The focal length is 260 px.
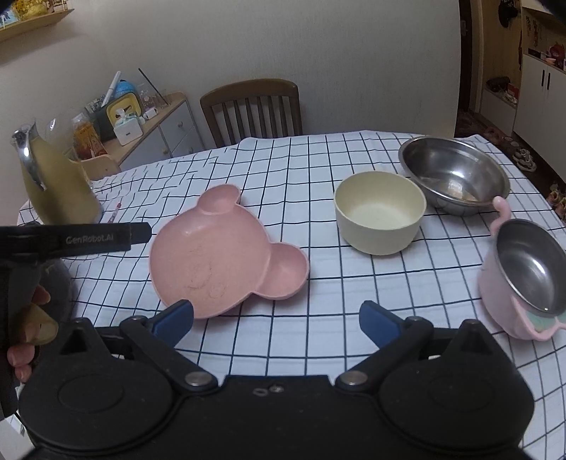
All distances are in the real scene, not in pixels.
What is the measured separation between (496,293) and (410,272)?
11.0cm

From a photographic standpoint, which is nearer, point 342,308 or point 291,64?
point 342,308

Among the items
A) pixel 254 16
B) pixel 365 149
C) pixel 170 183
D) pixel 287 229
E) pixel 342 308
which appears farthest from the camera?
pixel 254 16

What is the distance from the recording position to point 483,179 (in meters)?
0.325

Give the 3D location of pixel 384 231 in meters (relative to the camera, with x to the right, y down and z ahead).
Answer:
(0.110, -0.010, 0.259)

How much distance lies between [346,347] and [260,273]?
12.9cm

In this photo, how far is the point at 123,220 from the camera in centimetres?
46.5

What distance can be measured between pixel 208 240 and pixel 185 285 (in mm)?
78

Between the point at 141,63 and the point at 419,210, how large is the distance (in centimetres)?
126.9

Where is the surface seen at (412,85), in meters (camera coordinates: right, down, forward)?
(0.597, -0.695, 0.913)

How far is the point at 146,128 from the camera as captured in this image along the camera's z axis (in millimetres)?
803

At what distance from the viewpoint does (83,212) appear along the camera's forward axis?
44.7 cm

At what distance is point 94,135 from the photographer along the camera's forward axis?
63.6 cm

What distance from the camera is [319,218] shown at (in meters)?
0.368

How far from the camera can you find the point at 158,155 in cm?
84.5

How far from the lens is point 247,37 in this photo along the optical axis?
2.737 feet

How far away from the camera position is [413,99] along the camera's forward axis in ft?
3.159

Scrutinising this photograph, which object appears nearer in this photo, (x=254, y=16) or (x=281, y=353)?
(x=281, y=353)

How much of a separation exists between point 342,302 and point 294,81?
102.7cm

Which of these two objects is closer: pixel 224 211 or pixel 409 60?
pixel 224 211

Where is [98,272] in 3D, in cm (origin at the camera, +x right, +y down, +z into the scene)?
(-31.1, 5.4, 37.7)

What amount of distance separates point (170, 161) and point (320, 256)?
477mm

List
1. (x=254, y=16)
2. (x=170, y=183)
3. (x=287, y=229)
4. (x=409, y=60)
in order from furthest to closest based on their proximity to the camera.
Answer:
(x=409, y=60)
(x=254, y=16)
(x=170, y=183)
(x=287, y=229)
